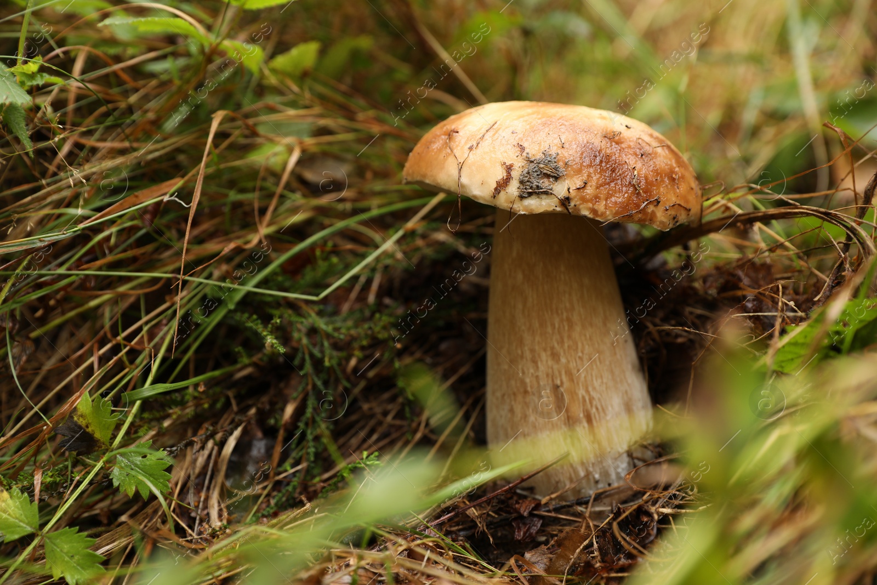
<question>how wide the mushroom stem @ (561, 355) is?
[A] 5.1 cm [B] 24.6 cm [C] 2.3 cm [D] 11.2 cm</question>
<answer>A</answer>
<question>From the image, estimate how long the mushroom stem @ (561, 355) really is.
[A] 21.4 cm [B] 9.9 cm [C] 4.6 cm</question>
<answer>B</answer>
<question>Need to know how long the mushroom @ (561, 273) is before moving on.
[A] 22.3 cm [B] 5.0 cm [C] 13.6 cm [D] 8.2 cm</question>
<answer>C</answer>
